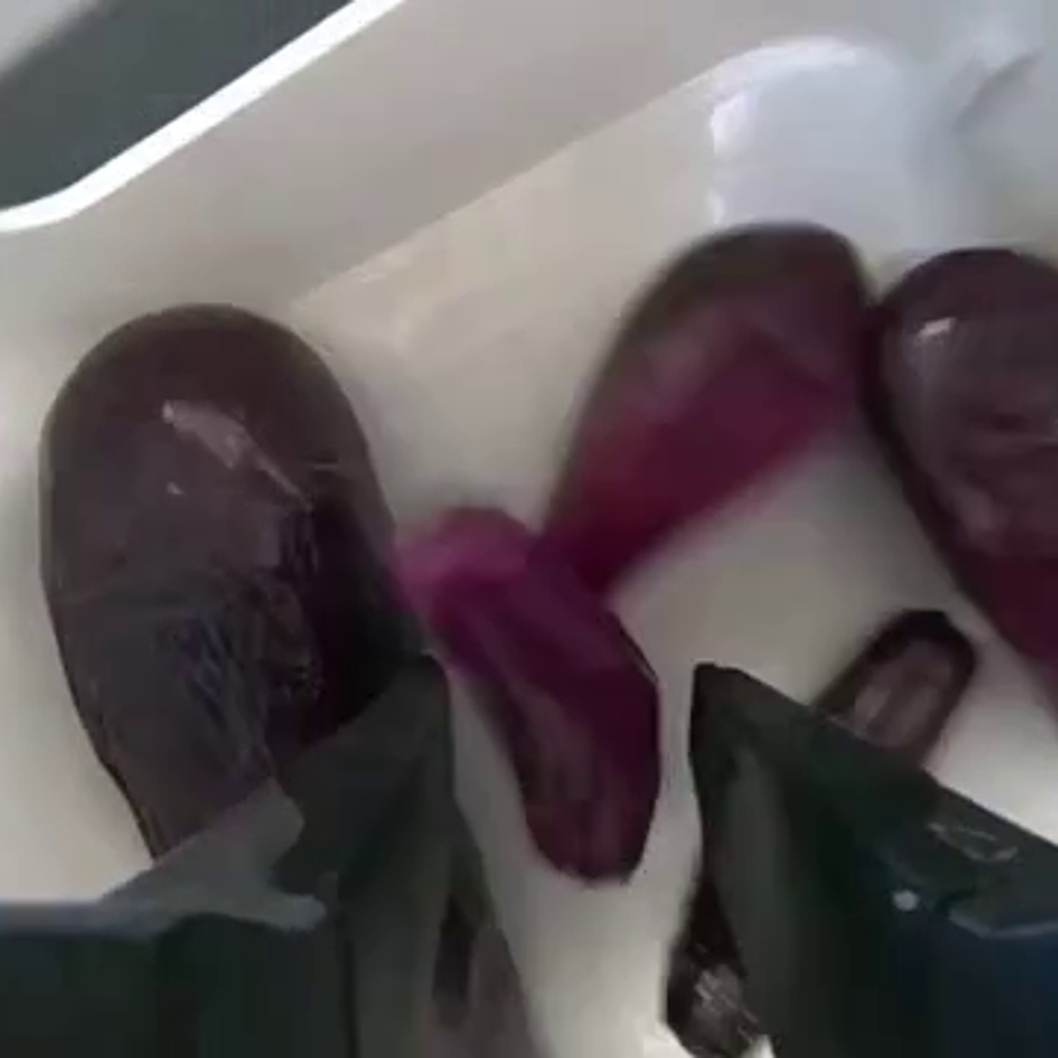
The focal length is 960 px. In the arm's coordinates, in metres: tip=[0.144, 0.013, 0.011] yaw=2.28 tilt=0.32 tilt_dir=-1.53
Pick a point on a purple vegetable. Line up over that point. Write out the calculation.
Purple vegetable: at (533, 642)
Going straight down, the gripper lands at: (575, 707)
Offset right in the image ≈ -0.005 m
Offset up in the image ≈ 0.008 m
Image right, in the arm's axes = (cos(yaw), sin(yaw)) = (cos(2.28), sin(2.28)) = (-0.651, 0.759)
Image up, in the arm's axes = (-sin(yaw), cos(yaw)) = (-0.759, -0.651)
Move = offset right × image right + offset up × image up = -0.005 × (-0.651, 0.759) + 0.008 × (-0.759, -0.651) = (-0.003, -0.009) m
Goal = tip + move = (0.144, 0.013) + (-0.003, -0.009) = (0.141, 0.004) m
Distance to move = √((-0.003)² + (-0.009)²) = 0.009 m
Already lined up (within 0.02 m)? 0.009 < 0.02, so yes
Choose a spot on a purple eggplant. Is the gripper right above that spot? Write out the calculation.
Purple eggplant: at (756, 292)
Going straight down, the gripper lands at: (575, 707)
Offset right in the image ≈ 0.018 m
Offset up in the image ≈ 0.047 m
Image right, in the arm's axes = (cos(yaw), sin(yaw)) = (cos(2.28), sin(2.28)) = (-0.651, 0.759)
Image up, in the arm's axes = (-sin(yaw), cos(yaw)) = (-0.759, -0.651)
Move = offset right × image right + offset up × image up = 0.018 × (-0.651, 0.759) + 0.047 × (-0.759, -0.651) = (-0.047, -0.017) m
Goal = tip + move = (0.144, 0.013) + (-0.047, -0.017) = (0.097, -0.004) m
Distance to move = √((-0.047)² + (-0.017)²) = 0.050 m
Lined up (within 0.02 m)? 0.050 ≥ 0.02, so no
